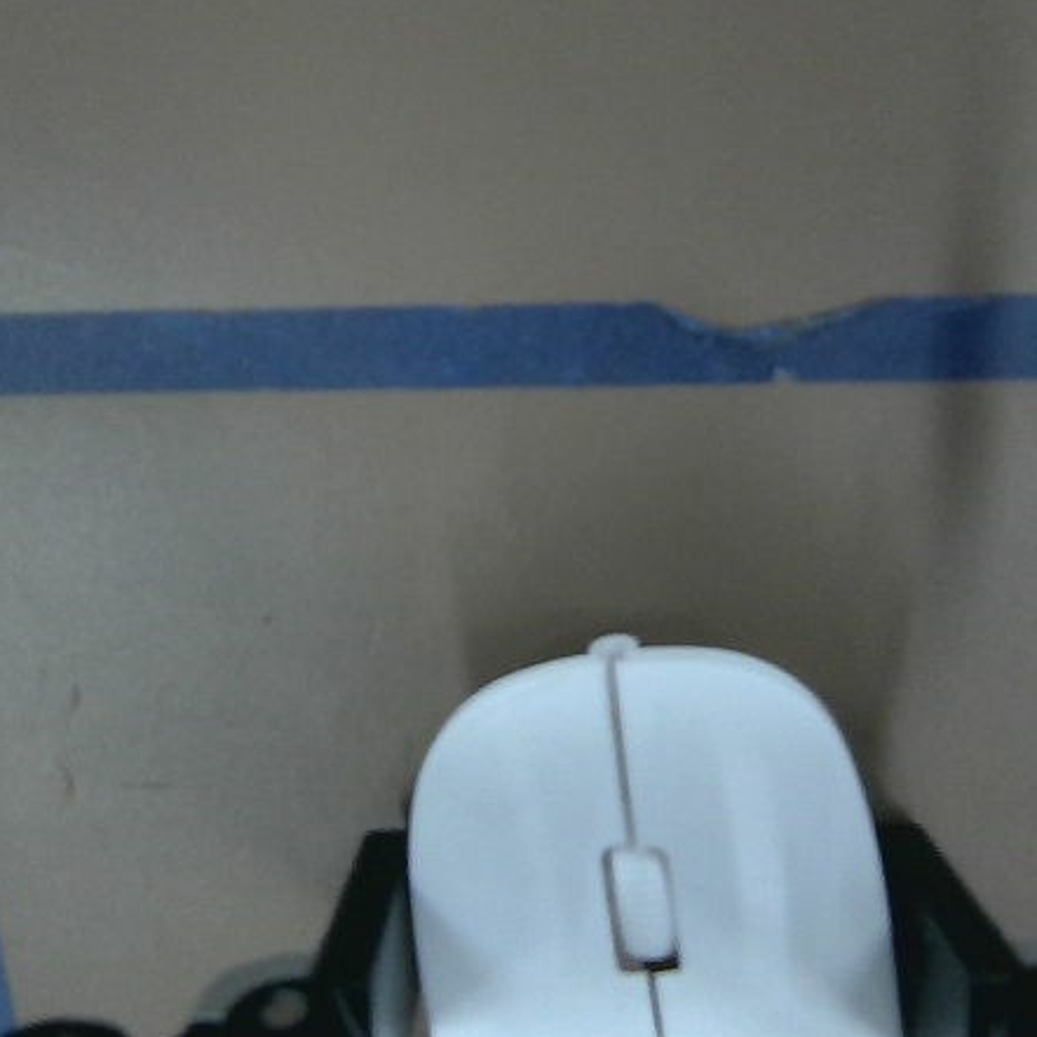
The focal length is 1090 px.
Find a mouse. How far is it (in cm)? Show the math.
Pixel: (644, 862)
Endpoints: (409, 842), (873, 842)
Size in the image = 873 - 409 = 464 px
True size: about 5.6 cm
Distance = focal length * true size / size in the image = 1090 * 5.6 / 464 = 13.2 cm
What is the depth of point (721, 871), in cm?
13.1
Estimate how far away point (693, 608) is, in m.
0.140
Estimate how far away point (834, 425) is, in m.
0.132
